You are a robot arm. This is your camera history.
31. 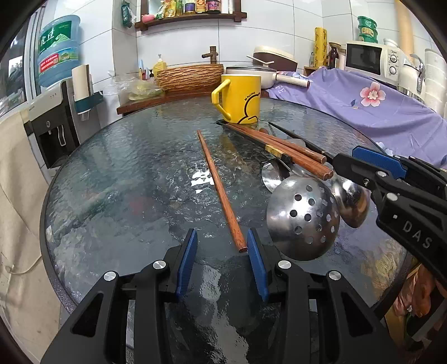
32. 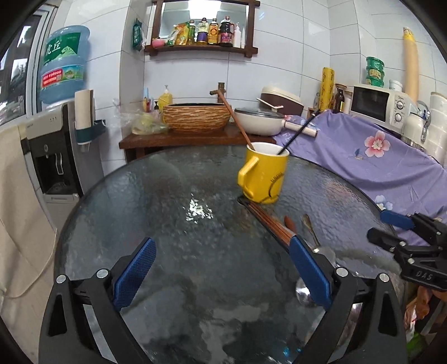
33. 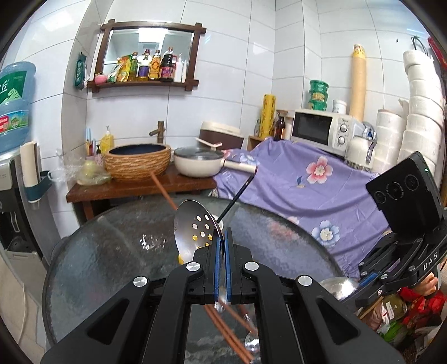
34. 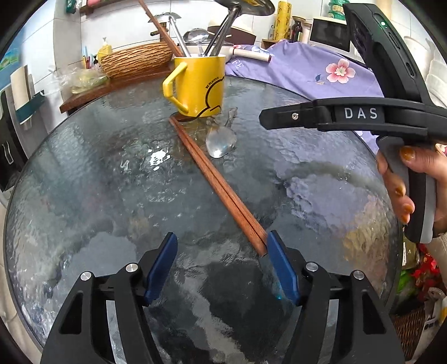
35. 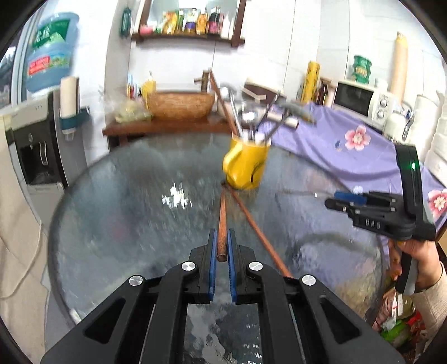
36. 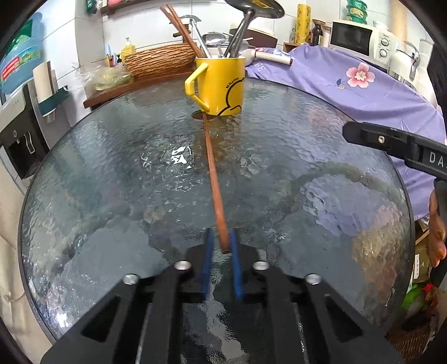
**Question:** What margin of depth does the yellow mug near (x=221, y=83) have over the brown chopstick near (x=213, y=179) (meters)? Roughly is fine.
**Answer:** The camera's distance to the yellow mug near (x=221, y=83) is greater than its distance to the brown chopstick near (x=213, y=179) by 0.06 metres.

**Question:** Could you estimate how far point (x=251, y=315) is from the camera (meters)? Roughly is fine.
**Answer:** The camera depth at point (x=251, y=315) is 0.09 metres.

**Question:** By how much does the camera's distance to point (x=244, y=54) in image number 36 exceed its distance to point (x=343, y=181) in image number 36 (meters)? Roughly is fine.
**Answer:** Relative to point (x=343, y=181) in image number 36, point (x=244, y=54) in image number 36 is further back by 0.43 metres.

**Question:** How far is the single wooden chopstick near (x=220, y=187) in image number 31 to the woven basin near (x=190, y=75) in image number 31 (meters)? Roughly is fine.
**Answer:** Straight-line distance, the single wooden chopstick near (x=220, y=187) in image number 31 to the woven basin near (x=190, y=75) in image number 31: 0.76 metres.

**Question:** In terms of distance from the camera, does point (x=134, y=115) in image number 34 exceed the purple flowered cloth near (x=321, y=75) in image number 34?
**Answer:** no

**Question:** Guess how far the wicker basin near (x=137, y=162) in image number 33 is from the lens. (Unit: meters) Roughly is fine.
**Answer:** The wicker basin near (x=137, y=162) in image number 33 lies at roughly 0.70 metres from the camera.

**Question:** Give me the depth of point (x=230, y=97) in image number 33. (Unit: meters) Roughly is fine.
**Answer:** Looking through the camera, point (x=230, y=97) in image number 33 is about 1.21 metres away.

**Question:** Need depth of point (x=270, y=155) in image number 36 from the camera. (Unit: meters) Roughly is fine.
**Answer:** The camera is separated from point (x=270, y=155) in image number 36 by 0.20 metres.

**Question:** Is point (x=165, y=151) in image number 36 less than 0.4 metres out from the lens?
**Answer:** yes

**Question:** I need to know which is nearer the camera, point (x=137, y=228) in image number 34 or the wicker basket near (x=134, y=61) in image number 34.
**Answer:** Of point (x=137, y=228) in image number 34 and the wicker basket near (x=134, y=61) in image number 34, the camera is closer to point (x=137, y=228) in image number 34.

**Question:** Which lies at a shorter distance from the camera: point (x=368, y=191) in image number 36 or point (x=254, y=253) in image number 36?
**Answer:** In the comparison between point (x=368, y=191) in image number 36 and point (x=254, y=253) in image number 36, the closer to the camera is point (x=254, y=253) in image number 36.

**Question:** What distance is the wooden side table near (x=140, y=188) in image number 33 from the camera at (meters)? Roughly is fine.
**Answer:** The wooden side table near (x=140, y=188) in image number 33 appears at a camera distance of 0.72 metres.

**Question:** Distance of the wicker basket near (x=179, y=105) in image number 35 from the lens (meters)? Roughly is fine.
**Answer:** The z-distance from the camera to the wicker basket near (x=179, y=105) in image number 35 is 0.72 metres.

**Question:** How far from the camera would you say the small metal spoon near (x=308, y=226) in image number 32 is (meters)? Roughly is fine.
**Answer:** From the lens, the small metal spoon near (x=308, y=226) in image number 32 is about 0.28 metres away.

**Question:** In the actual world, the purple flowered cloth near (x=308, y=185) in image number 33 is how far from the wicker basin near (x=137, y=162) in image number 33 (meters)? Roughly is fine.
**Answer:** Measured in 3D, the distance from the purple flowered cloth near (x=308, y=185) in image number 33 to the wicker basin near (x=137, y=162) in image number 33 is 0.87 metres.

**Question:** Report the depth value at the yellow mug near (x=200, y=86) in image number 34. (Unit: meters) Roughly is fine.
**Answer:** The camera is separated from the yellow mug near (x=200, y=86) in image number 34 by 0.22 metres.

